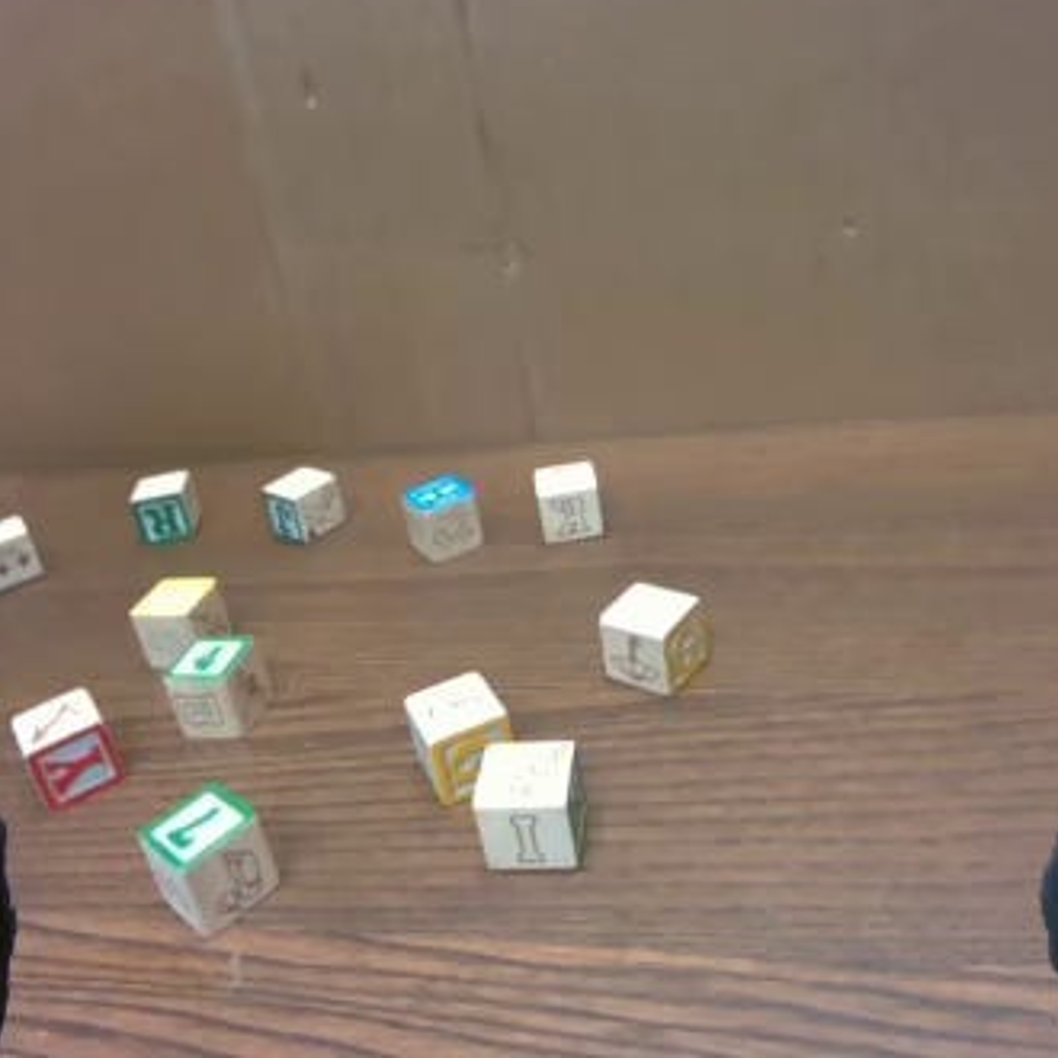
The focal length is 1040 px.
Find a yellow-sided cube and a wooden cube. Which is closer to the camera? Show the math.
Yellow-sided cube: pixel (456, 716), depth ≈ 37.0 cm
Wooden cube: pixel (209, 854), depth ≈ 32.8 cm
Depths: 32.8 < 37.0
Closer to the camera: wooden cube
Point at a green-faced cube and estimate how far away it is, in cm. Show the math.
Pixel: (216, 684)
Opposite edges: (165, 686), (270, 686)
Apparent span = 270 - 165 = 105 px
True span ≈ 4.2 cm
Distance = focal length · true span / apparent span = 1040 · 4.2 / 105 = 41.6 cm
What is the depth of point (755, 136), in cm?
55.7
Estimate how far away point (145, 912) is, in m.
0.35
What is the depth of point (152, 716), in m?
0.45
